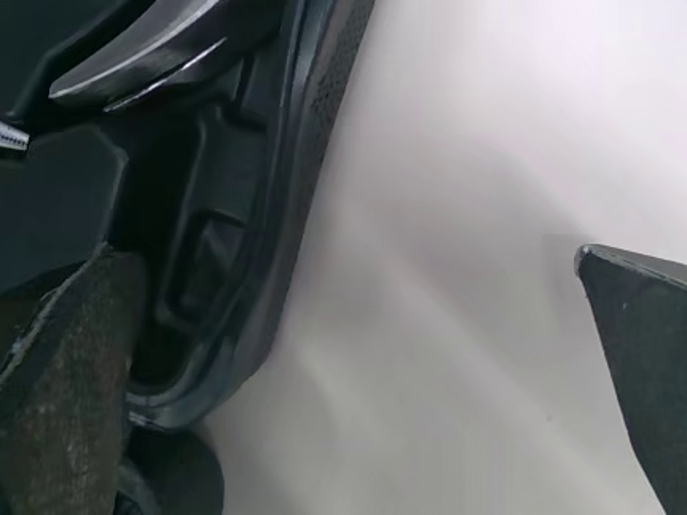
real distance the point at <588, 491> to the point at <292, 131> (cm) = 8
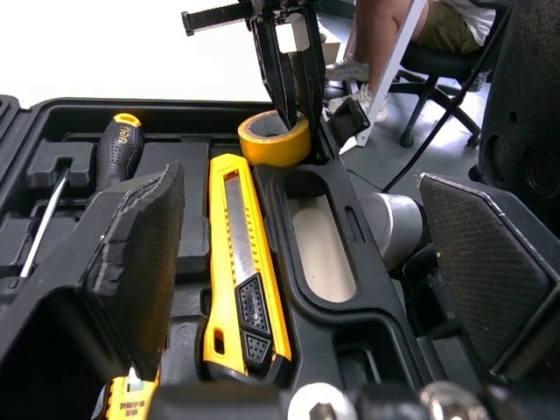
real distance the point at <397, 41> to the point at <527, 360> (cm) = 122
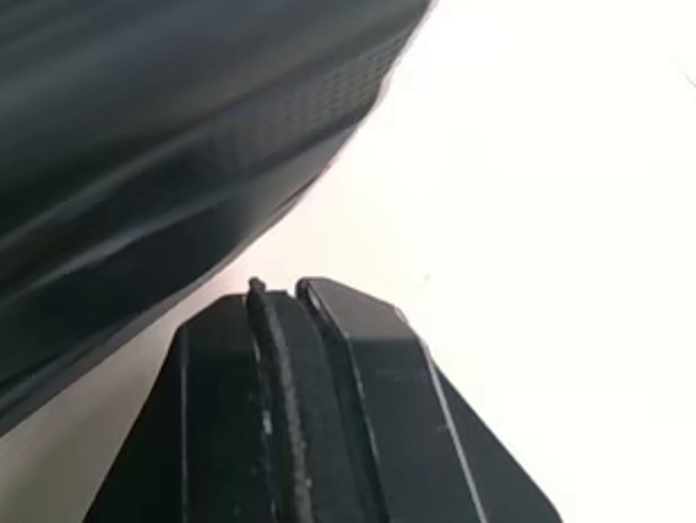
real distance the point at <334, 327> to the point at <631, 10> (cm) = 14
